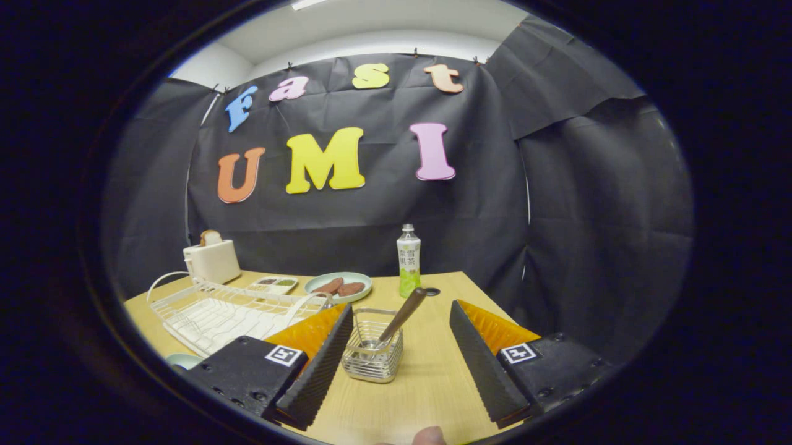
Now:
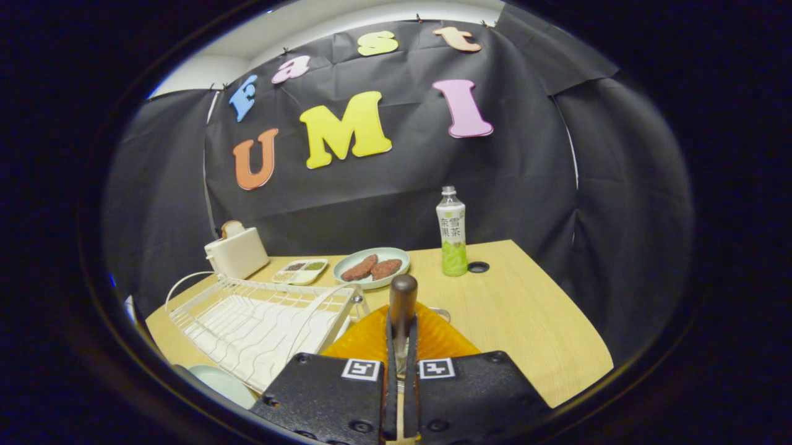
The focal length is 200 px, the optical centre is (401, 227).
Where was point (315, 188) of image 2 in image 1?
[291, 212]
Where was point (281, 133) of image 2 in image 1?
[267, 154]
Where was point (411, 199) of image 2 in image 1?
[376, 233]
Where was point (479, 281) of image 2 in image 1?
[430, 302]
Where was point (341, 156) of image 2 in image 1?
[319, 186]
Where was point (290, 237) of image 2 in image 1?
[262, 254]
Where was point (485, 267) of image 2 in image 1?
[436, 292]
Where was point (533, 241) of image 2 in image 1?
[484, 274]
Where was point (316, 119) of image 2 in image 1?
[301, 147]
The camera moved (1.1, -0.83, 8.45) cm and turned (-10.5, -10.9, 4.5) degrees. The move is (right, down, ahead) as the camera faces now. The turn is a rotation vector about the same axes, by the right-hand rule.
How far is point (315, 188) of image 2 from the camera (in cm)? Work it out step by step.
Same point in image 1: (291, 212)
Lens distortion: too large to triangulate
Depth by eye ≈ 71.0 cm
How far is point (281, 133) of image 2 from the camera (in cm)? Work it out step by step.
Same point in image 1: (267, 154)
Lens distortion: too large to triangulate
Depth by eye ≈ 66.7 cm
